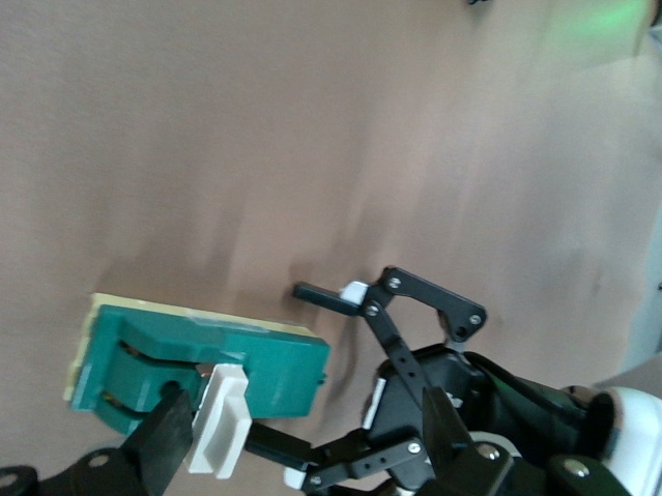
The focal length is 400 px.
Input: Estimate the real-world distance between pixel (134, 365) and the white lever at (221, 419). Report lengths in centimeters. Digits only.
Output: 4.0
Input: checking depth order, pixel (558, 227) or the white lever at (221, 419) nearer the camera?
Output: white lever at (221, 419)
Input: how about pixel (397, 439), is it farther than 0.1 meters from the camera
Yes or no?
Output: yes
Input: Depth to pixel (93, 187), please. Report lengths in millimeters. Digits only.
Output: 172
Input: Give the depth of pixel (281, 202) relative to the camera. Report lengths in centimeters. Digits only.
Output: 22.4
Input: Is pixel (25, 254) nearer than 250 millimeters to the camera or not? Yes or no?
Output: yes
